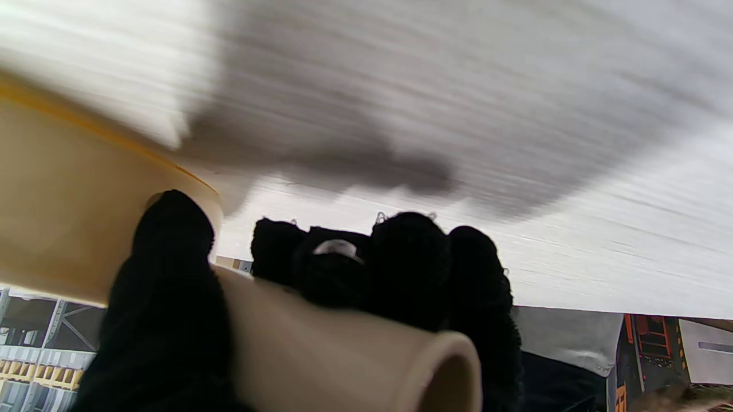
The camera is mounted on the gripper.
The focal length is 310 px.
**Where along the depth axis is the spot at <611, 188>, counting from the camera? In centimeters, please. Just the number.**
8.4

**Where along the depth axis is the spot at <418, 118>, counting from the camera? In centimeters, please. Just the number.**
6.8

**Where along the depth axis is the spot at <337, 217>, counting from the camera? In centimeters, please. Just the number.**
15.2

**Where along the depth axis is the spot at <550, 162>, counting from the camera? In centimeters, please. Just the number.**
7.7

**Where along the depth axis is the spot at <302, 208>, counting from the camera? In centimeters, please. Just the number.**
14.9

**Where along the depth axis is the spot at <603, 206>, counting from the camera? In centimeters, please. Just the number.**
9.6

